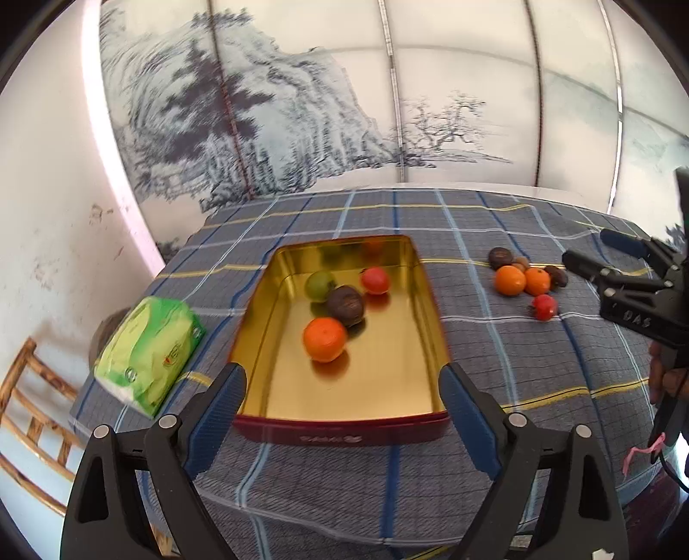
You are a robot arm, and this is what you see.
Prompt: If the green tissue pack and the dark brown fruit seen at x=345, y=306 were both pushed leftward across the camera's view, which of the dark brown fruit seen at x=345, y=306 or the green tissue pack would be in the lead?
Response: The green tissue pack.

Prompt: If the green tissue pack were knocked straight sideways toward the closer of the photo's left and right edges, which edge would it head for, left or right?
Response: Left.

